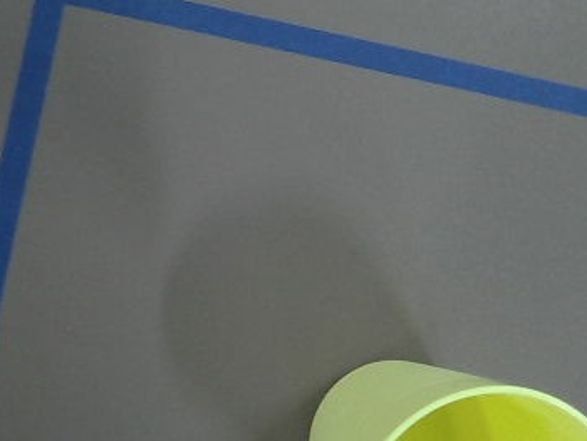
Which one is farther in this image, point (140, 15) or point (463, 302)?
point (463, 302)

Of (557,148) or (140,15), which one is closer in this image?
(140,15)

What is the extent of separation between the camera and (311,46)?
0.268 m

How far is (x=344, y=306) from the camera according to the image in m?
0.274

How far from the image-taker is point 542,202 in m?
0.288

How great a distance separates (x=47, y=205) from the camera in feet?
0.827

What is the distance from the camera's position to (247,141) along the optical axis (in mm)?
265

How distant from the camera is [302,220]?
0.270 metres

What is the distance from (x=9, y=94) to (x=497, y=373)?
7.63 inches

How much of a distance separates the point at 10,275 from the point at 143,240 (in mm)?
44

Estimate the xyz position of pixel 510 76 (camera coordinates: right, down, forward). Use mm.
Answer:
(78, -52, 284)

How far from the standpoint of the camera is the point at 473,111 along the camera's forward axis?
11.11 inches

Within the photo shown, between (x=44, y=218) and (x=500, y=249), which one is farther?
(x=500, y=249)

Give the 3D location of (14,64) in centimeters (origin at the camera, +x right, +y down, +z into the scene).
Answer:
(-9.2, -5.1, 24.8)

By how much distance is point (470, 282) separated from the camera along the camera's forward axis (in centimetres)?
28.3

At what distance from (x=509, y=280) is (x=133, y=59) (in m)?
0.153

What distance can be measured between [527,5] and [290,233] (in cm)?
12.0

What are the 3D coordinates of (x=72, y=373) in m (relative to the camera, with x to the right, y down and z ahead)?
(-0.072, 0.050, 0.255)

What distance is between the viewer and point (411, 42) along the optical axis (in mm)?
277

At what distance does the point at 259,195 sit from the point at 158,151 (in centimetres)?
3.7

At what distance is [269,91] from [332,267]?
65 mm
